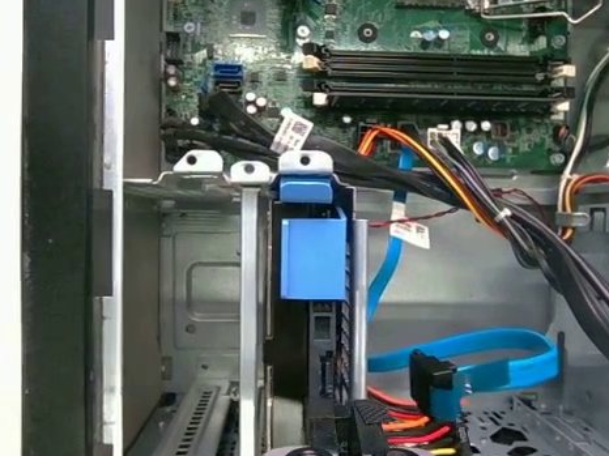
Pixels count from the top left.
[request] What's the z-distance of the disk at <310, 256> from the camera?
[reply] 17 centimetres
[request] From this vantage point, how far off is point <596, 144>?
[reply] 32 centimetres
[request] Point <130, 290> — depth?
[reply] 25 centimetres
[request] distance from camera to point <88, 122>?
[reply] 15 centimetres
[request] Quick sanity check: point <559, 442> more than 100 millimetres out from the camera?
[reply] Yes
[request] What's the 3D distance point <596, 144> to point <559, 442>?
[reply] 18 centimetres
